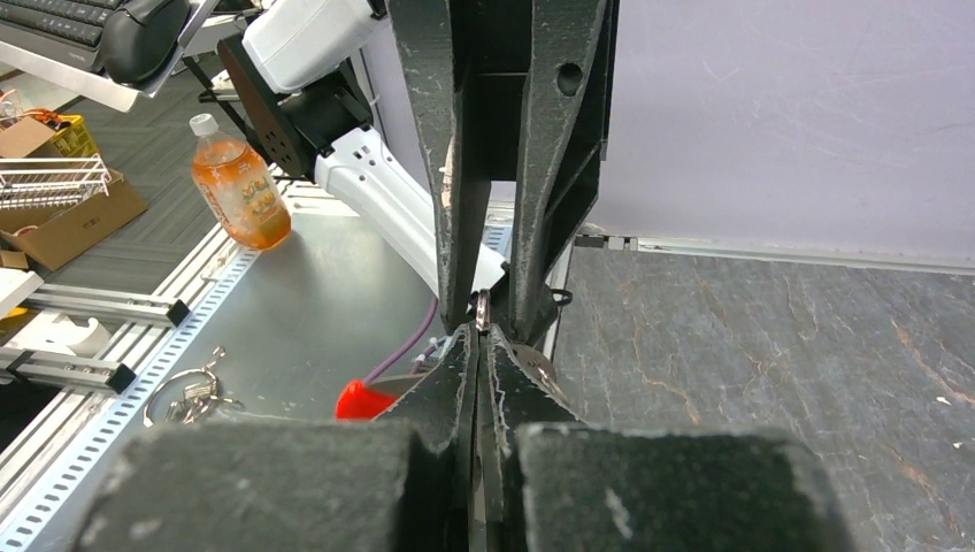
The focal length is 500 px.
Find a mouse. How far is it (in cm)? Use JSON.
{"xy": [144, 25], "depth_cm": 40.6}
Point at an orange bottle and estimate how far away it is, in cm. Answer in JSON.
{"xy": [231, 177], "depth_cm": 66.3}
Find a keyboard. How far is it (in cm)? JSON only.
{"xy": [52, 28], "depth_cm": 49.5}
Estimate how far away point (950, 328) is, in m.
0.534
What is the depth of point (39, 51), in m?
0.499
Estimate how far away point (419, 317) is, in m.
0.628
